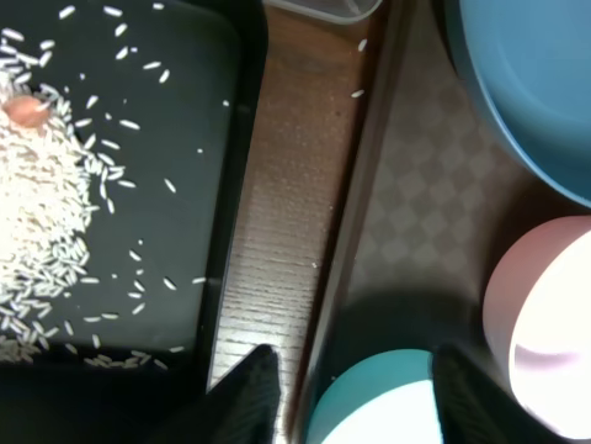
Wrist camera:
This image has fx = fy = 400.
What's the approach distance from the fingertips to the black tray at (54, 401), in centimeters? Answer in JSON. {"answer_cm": 5.0}
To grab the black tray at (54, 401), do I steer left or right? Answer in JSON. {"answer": "left"}
